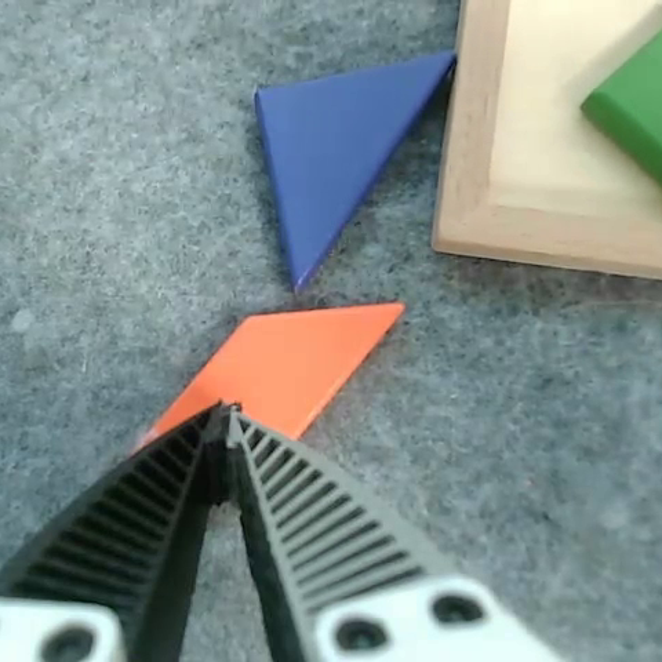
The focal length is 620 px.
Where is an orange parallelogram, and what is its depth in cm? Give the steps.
Pixel: (297, 367)
Edges: (227, 337), (317, 414)
Apparent size = sqrt((317 - 227)**2 + (414 - 337)**2) = 118 px
True size ~ 2.5 cm
Depth = focal length * true size / apparent size = 620 * 2.5 / 118 = 13.1 cm
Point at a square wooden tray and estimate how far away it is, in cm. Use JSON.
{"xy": [469, 166], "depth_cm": 13.5}
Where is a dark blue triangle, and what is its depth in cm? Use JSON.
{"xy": [338, 138], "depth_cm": 13.9}
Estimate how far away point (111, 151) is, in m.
0.153
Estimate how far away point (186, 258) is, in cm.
14.7
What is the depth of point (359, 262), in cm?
14.3
